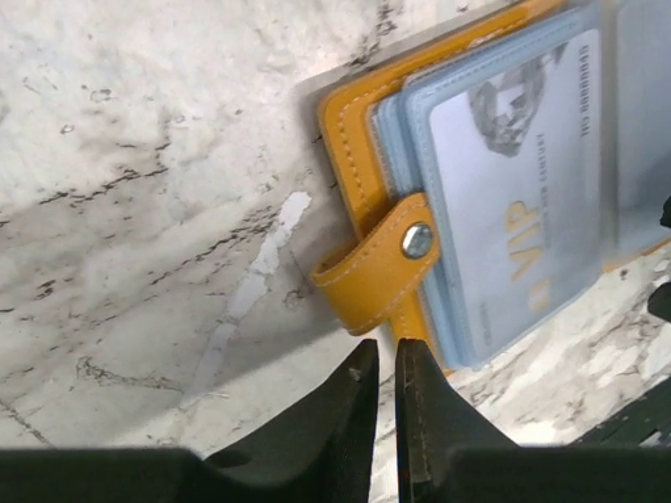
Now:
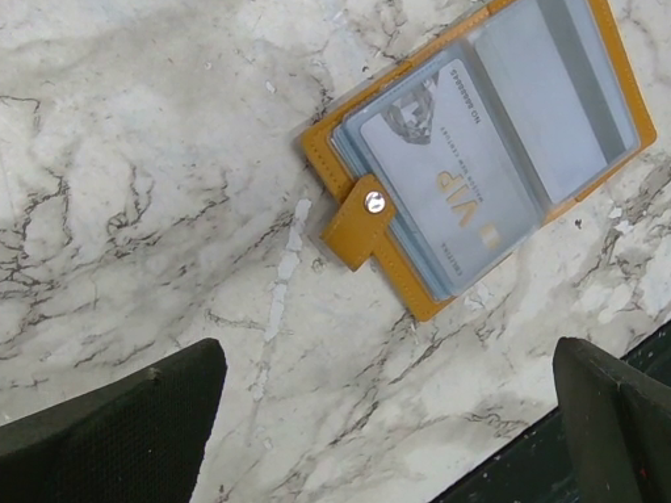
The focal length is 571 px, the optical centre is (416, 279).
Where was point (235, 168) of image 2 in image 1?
[192, 116]
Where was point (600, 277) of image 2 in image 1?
[618, 337]
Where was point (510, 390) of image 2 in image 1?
hidden
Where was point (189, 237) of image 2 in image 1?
[71, 229]
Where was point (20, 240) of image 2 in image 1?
out of view
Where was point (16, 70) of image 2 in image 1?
out of view
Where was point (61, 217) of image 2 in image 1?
out of view
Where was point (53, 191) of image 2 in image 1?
out of view
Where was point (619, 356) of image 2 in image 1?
[599, 421]
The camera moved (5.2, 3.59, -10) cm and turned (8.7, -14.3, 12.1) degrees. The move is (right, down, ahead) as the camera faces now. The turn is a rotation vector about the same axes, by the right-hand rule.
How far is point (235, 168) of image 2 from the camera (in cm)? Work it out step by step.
In image 1: (192, 116)
Lens distortion: small
Without the rotation = (192, 116) rotated by (-8.7, 14.3, -12.1) degrees = (330, 245)
Shift in x = 330 - 235 = 95 px
Pixels from centre = 330 - 416 = -86 px
Depth = (focal length * move right - pixels from centre * move ahead) / shift = (571 * 5.2 - (-86) * (-10)) / 95 = (2969.2 - 860) / 95 = 2109.2 / 95 = 22.2 cm
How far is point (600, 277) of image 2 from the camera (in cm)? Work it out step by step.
In image 1: (618, 337)
Lens distortion: small
Without the rotation = (618, 337) rotated by (-8.7, 14.3, -12.1) degrees = (824, 373)
Shift in x = 824 - 600 = 224 px
Pixels from centre = 824 - 416 = 408 px
Depth = (focal length * move right - pixels from centre * move ahead) / shift = (571 * 5.2 - 408 * (-10)) / 224 = (2969.2 - (-4080)) / 224 = 7049.2 / 224 = 31.5 cm
